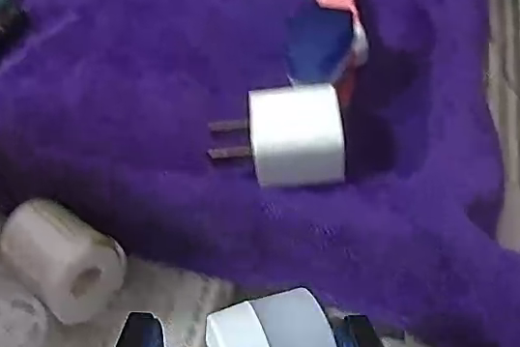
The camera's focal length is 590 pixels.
To get the white roll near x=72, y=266 out of the picture by the shortest sideways route, do I slide it right or left? -> left
The white roll would vanish from the frame earliest under a pan in which direction, left or right? -> right
